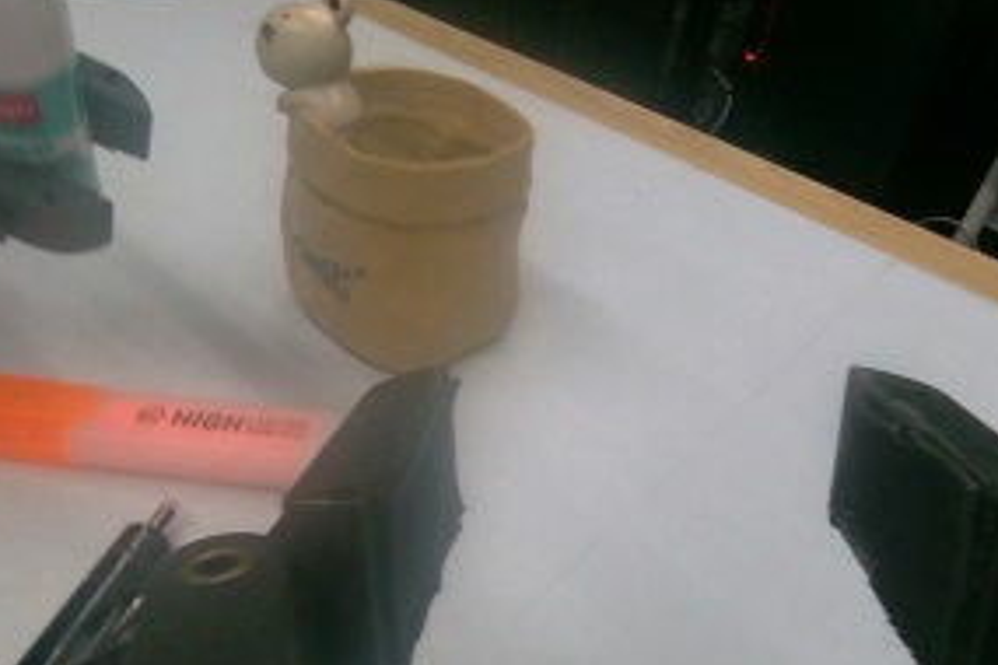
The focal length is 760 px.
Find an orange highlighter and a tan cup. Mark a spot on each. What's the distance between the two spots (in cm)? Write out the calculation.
Orange highlighter: at (110, 425), depth ≈ 20.4 cm
Tan cup: at (411, 229), depth ≈ 22.0 cm
Difference in the image plane ≈ 9.6 cm
Depth difference = 22.0 - 20.4 = 1.6 cm
Distance = √(difference in the image plane² + depth difference²) = √(9.6² + 1.6²) = 9.7 cm
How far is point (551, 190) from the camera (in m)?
0.380
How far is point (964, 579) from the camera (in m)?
0.074
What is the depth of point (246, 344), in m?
0.258
